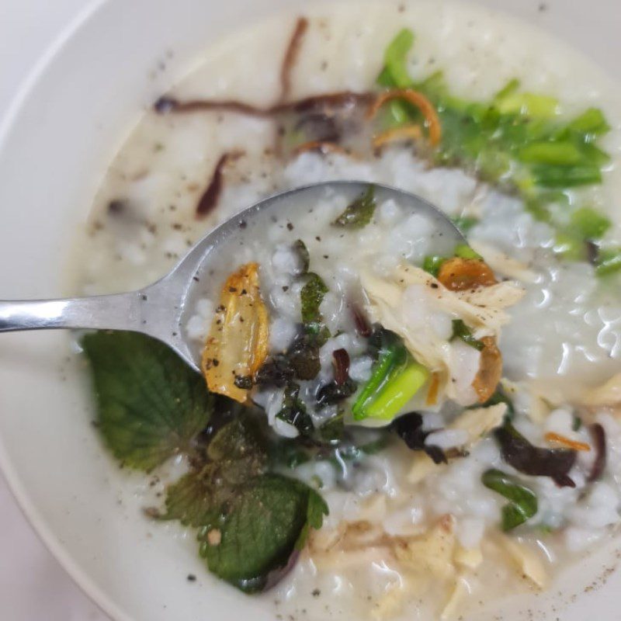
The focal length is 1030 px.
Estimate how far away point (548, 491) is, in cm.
19.4
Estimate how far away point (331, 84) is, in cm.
21.1
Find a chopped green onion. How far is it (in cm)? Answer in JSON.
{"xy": [390, 383], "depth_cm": 18.5}
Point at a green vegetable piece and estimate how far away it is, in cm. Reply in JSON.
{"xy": [244, 509], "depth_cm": 19.3}
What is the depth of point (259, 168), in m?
0.21
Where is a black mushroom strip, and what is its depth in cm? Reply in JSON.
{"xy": [535, 456], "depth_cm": 19.3}
